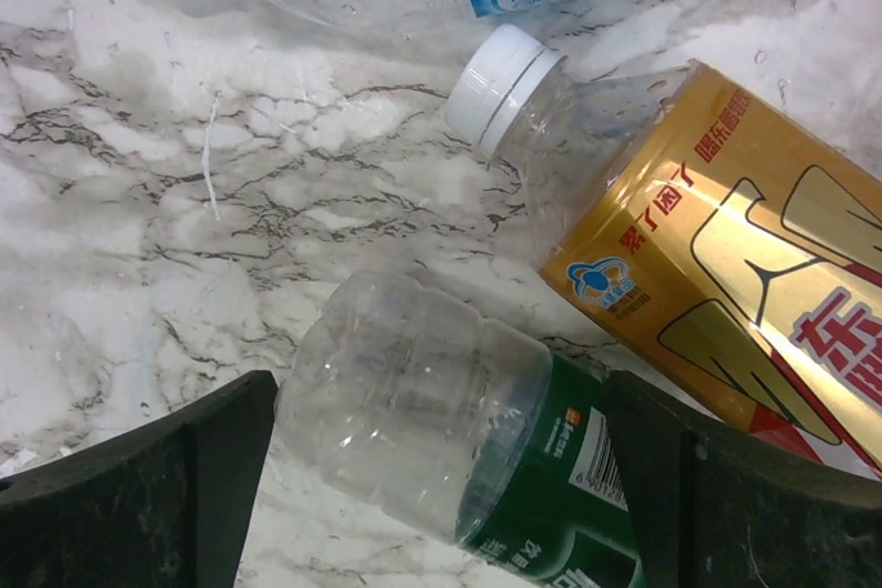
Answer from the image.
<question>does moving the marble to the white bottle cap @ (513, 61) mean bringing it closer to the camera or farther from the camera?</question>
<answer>Closer</answer>
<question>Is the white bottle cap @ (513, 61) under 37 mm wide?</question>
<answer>Yep</answer>
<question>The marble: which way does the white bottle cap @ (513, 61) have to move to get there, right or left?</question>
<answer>Left</answer>
